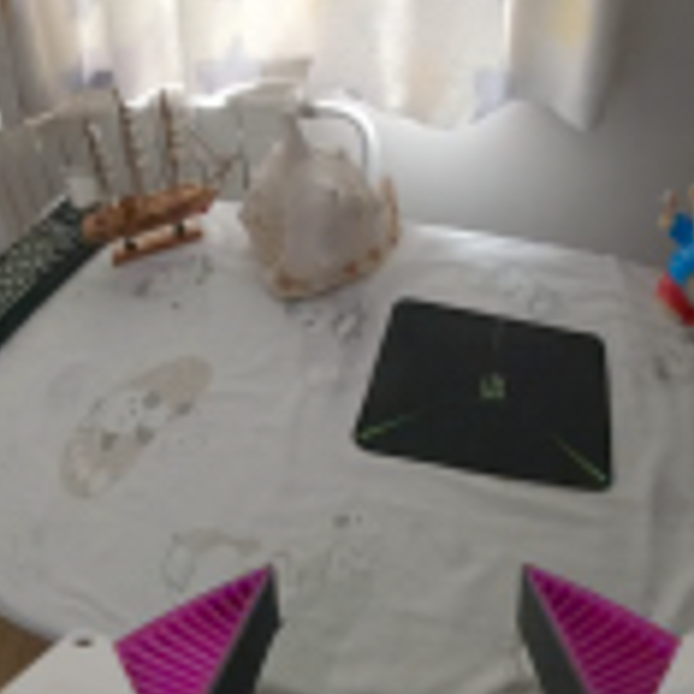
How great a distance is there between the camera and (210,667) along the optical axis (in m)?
0.09

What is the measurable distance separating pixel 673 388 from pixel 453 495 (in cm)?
29.8

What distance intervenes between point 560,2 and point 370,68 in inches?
11.95

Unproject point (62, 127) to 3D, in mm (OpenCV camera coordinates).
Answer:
(-568, -432, 834)

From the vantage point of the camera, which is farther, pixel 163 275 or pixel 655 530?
pixel 163 275

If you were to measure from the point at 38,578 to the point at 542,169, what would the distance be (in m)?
0.95

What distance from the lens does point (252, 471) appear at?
45.6 centimetres

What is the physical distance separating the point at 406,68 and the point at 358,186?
0.24 meters

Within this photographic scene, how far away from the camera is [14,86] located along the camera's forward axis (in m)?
0.72

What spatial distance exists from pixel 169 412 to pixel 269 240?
0.23m

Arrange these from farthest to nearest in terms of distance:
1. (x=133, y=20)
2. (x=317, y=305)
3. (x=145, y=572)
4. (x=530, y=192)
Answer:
(x=530, y=192) > (x=133, y=20) > (x=317, y=305) > (x=145, y=572)

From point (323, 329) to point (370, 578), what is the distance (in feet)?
0.91

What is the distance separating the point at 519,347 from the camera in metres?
0.55

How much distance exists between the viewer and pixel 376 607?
1.219ft

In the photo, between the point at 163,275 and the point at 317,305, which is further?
the point at 163,275

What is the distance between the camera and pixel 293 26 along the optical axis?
29.38 inches

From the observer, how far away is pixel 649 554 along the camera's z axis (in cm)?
38.2

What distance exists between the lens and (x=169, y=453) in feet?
1.53

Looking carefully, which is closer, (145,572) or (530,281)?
(145,572)

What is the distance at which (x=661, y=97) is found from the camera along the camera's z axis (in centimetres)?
67.3

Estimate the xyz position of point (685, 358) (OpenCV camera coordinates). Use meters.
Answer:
(0.408, 0.009, 0.534)

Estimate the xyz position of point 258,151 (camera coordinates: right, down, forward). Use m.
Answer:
(-0.159, -0.338, 0.846)

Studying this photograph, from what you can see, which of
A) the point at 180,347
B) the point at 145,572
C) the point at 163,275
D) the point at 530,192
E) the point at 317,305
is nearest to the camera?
the point at 145,572
